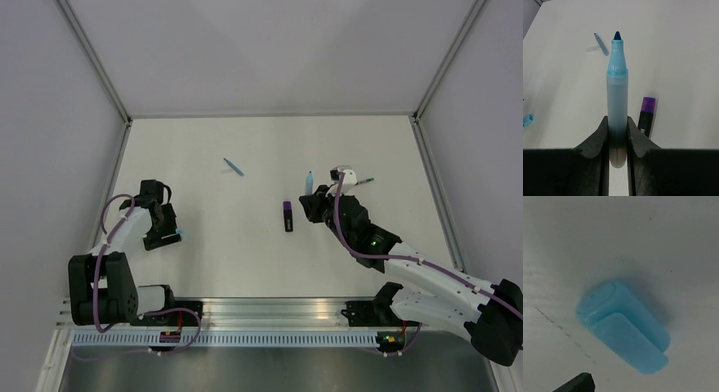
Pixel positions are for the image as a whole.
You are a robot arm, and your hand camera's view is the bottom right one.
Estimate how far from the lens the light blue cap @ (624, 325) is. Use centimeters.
14.4 cm
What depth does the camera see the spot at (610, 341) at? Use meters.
0.148 m
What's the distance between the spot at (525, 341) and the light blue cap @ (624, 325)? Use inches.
1.9 in
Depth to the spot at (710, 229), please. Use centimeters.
13.9 cm
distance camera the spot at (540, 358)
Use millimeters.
172 mm
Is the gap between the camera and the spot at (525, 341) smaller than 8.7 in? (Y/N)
Y
